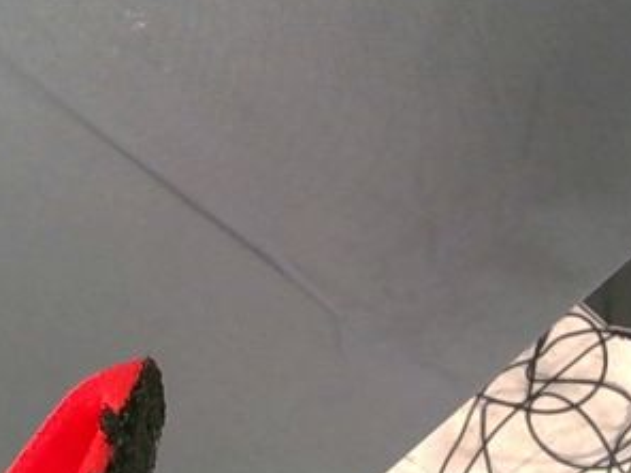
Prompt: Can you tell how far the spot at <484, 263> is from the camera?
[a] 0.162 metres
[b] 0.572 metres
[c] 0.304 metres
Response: [c]

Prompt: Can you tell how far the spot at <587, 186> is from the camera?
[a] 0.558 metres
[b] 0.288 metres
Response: [b]

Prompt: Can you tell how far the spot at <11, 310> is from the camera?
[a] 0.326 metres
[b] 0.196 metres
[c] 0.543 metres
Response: [a]

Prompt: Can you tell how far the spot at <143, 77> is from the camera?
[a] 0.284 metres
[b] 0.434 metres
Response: [a]

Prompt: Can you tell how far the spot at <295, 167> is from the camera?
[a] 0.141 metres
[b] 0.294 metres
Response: [b]

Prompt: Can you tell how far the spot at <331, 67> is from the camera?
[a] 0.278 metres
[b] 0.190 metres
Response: [a]

